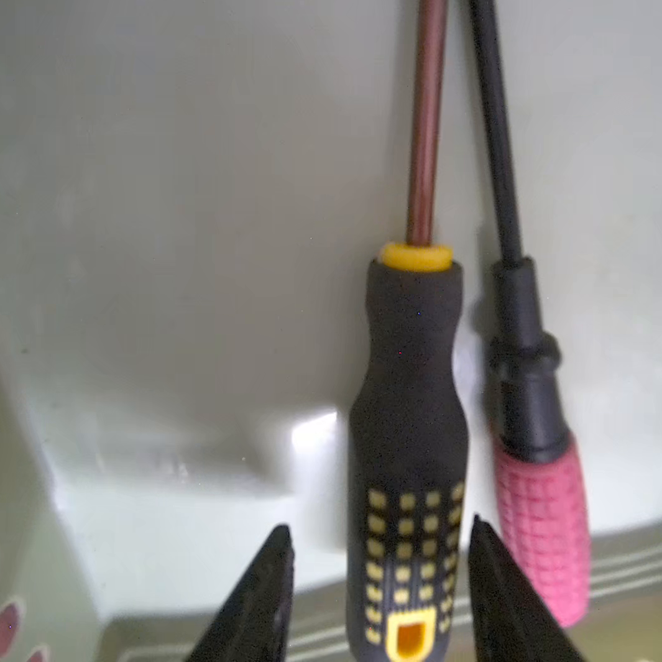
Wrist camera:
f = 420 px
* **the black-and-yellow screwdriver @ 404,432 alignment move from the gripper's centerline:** 0.003 m right, 0.027 m up.
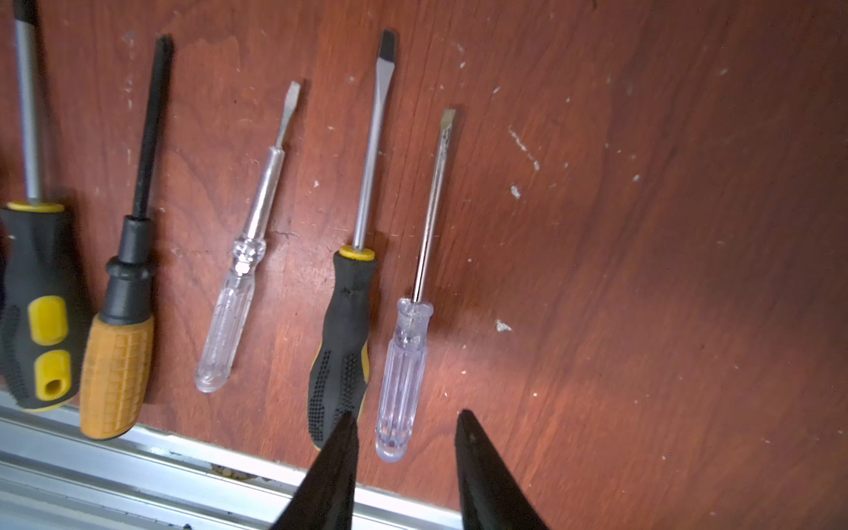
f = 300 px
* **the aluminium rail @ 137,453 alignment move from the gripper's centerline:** 0.152 m left, 0.073 m down.
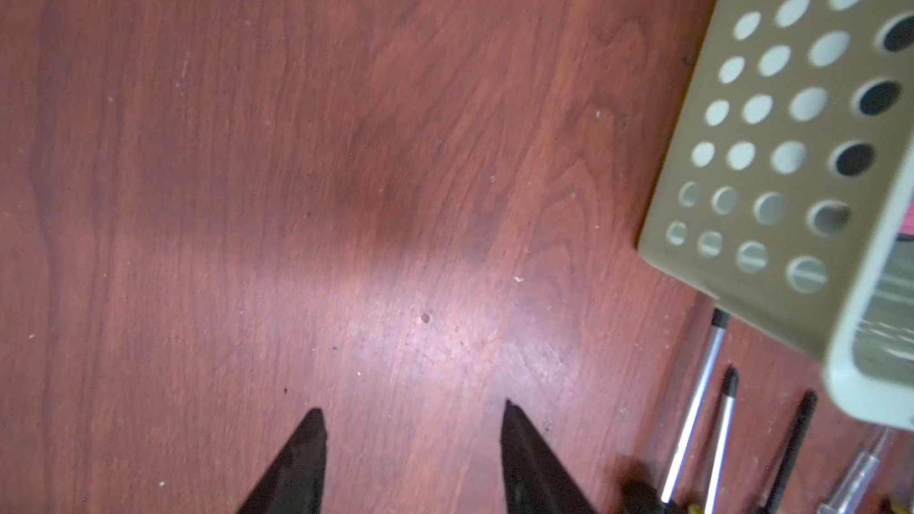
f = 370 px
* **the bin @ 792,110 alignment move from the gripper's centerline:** 0.112 m right, 0.061 m up.
